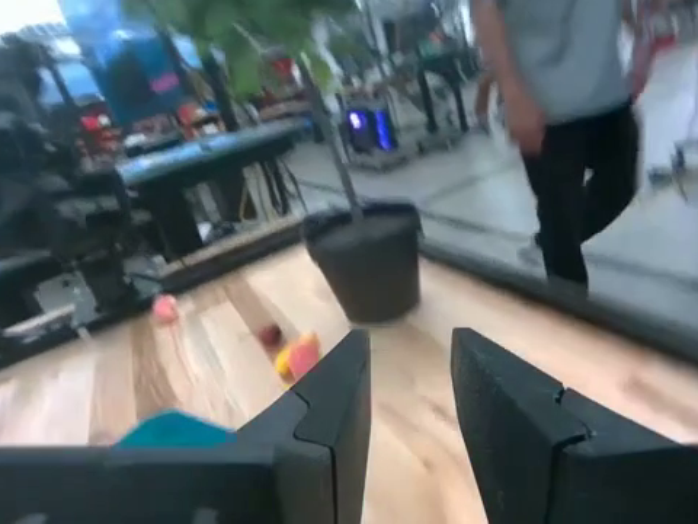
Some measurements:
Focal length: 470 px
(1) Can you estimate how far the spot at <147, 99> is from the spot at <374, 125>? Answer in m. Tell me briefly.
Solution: Estimated: 3.83 m.
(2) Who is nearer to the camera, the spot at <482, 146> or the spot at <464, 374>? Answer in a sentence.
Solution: It's the spot at <464, 374>.
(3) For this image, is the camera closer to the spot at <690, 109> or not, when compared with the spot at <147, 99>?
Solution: No
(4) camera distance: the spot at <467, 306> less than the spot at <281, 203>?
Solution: Yes
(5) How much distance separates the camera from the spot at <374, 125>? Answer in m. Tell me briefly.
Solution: About 4.71 m from the camera.
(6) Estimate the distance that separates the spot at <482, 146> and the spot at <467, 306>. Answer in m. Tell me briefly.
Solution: Somewhere around 4.45 m.
